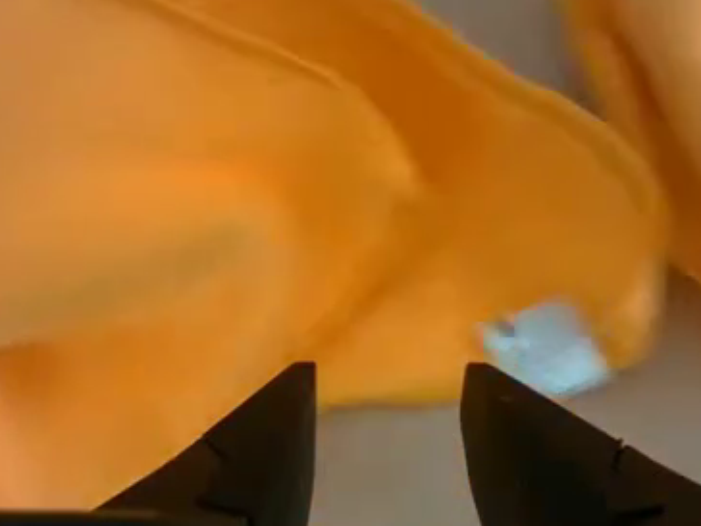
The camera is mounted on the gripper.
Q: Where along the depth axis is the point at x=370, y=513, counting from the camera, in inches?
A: 5.7 inches
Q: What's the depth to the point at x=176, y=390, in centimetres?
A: 16.6 centimetres
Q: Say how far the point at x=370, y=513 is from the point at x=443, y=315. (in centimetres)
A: 5.2 centimetres
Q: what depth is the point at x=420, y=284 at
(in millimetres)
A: 167 millimetres
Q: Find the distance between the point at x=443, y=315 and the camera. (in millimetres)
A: 162 millimetres
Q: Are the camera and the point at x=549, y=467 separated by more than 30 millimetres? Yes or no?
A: Yes
